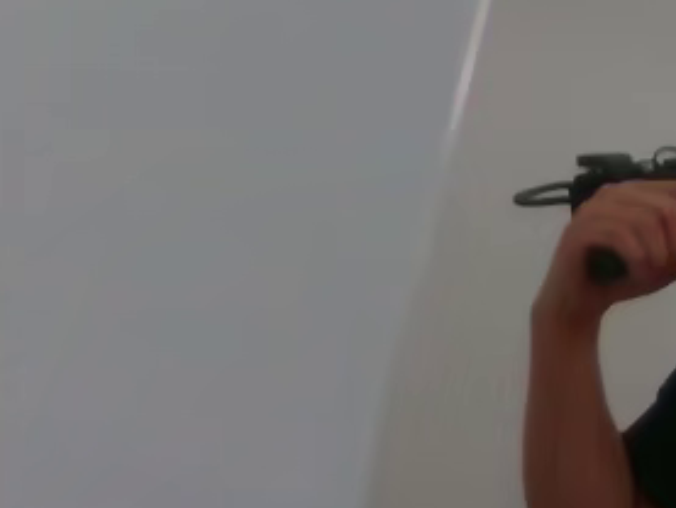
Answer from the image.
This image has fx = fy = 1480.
**Question:** Looking at this photo, what's the depth of the point at <496, 159>?
(1) 92 cm
(2) 160 cm
**Answer:** 2

**Question:** Which is farther away in this picture, the point at <416, 411> or the point at <596, 501>?
(1) the point at <416, 411>
(2) the point at <596, 501>
**Answer:** 1

**Question:** If I drew a straight line from the point at <496, 159> to the point at <462, 435>, how long would it be?
(1) 14 cm
(2) 6 cm
(3) 30 cm
**Answer:** 3

